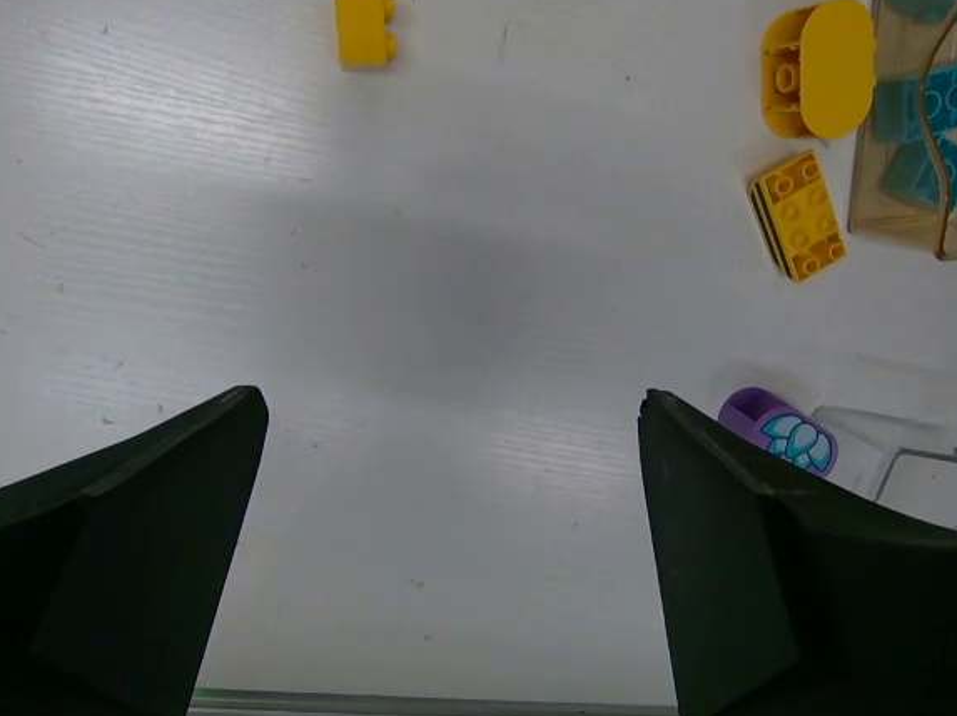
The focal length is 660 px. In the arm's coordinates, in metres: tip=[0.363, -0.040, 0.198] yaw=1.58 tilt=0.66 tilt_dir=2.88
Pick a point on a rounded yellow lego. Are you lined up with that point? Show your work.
Rounded yellow lego: at (820, 67)
Going straight down, the gripper lands at: (379, 274)
Gap right in the picture ≈ 0.206 m
Gap up in the picture ≈ 0.098 m
Picture right, in the arm's axes = (cos(yaw), sin(yaw)) = (cos(1.58), sin(1.58)) = (-0.009, 1.000)
Picture up, in the arm's axes = (-sin(yaw), cos(yaw)) = (-1.000, -0.009)
Move = gap right × picture right + gap up × picture up = 0.206 × (-0.009, 1.000) + 0.098 × (-1.000, -0.009) = (-0.100, 0.205) m
Target = tip + move = (0.363, -0.040) + (-0.100, 0.205) = (0.263, 0.165) m
Distance to move = √((-0.100)² + 0.205²) = 0.228 m
Lined up (within 0.02 m)? 0.228 ≥ 0.02, so no
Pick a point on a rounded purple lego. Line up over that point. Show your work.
Rounded purple lego: at (774, 429)
Going straight down, the gripper lands at: (379, 274)
Gap right in the picture ≈ 0.211 m
Gap up in the picture ≈ -0.088 m
Picture right, in the arm's axes = (cos(yaw), sin(yaw)) = (cos(1.58), sin(1.58)) = (-0.009, 1.000)
Picture up, in the arm's axes = (-sin(yaw), cos(yaw)) = (-1.000, -0.009)
Move = gap right × picture right + gap up × picture up = 0.211 × (-0.009, 1.000) + (-0.088) × (-1.000, -0.009) = (0.086, 0.212) m
Target = tip + move = (0.363, -0.040) + (0.086, 0.212) = (0.449, 0.172) m
Distance to move = √(0.086² + 0.212²) = 0.229 m
Lined up to begin with (within 0.02 m)? 0.229 ≥ 0.02, so no
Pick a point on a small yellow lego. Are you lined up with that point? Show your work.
Small yellow lego: at (366, 22)
Going straight down, the gripper lands at: (379, 274)
Gap right in the picture ≈ -0.005 m
Gap up in the picture ≈ 0.109 m
Picture right, in the arm's axes = (cos(yaw), sin(yaw)) = (cos(1.58), sin(1.58)) = (-0.009, 1.000)
Picture up, in the arm's axes = (-sin(yaw), cos(yaw)) = (-1.000, -0.009)
Move = gap right × picture right + gap up × picture up = -0.005 × (-0.009, 1.000) + 0.109 × (-1.000, -0.009) = (-0.109, -0.006) m
Target = tip + move = (0.363, -0.040) + (-0.109, -0.006) = (0.254, -0.046) m
Distance to move = √((-0.109)² + (-0.006)²) = 0.109 m
Lined up (within 0.02 m)? 0.109 ≥ 0.02, so no
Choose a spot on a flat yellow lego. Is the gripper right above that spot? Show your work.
Flat yellow lego: at (799, 216)
Going straight down, the gripper lands at: (379, 274)
Gap right in the picture ≈ 0.214 m
Gap up in the picture ≈ 0.028 m
Picture right, in the arm's axes = (cos(yaw), sin(yaw)) = (cos(1.58), sin(1.58)) = (-0.009, 1.000)
Picture up, in the arm's axes = (-sin(yaw), cos(yaw)) = (-1.000, -0.009)
Move = gap right × picture right + gap up × picture up = 0.214 × (-0.009, 1.000) + 0.028 × (-1.000, -0.009) = (-0.030, 0.214) m
Target = tip + move = (0.363, -0.040) + (-0.030, 0.214) = (0.333, 0.174) m
Distance to move = √((-0.030)² + 0.214²) = 0.216 m
Lined up (within 0.02 m)? 0.216 ≥ 0.02, so no
